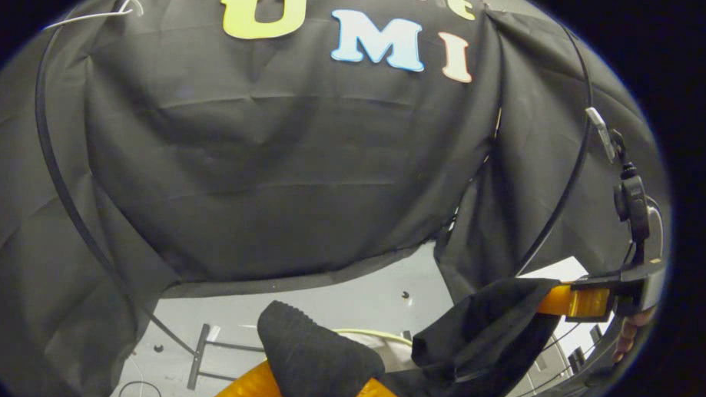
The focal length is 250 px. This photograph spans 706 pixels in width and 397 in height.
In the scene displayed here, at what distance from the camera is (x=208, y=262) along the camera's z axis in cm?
96.5

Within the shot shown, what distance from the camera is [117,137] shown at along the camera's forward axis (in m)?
0.517

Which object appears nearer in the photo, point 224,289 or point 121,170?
point 121,170

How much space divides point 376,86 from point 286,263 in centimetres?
97.5

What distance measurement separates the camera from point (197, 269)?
971 millimetres

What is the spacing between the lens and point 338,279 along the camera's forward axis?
128.0cm

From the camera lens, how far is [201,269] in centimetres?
97.7

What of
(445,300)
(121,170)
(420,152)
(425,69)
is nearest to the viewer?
(121,170)

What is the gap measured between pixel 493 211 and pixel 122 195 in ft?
5.677

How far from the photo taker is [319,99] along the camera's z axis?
742 millimetres

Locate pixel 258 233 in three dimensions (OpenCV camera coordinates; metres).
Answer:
(-0.396, 0.161, 0.963)

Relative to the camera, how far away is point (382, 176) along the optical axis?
100.2 centimetres

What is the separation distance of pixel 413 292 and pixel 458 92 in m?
1.202

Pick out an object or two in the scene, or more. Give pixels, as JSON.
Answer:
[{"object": "black garment", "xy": [482, 342]}]

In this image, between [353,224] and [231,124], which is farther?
[353,224]

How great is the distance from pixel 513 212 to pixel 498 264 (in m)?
0.340

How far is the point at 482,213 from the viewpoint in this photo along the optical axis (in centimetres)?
127.3

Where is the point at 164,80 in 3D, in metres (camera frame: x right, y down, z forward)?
(-0.548, -0.463, 0.515)
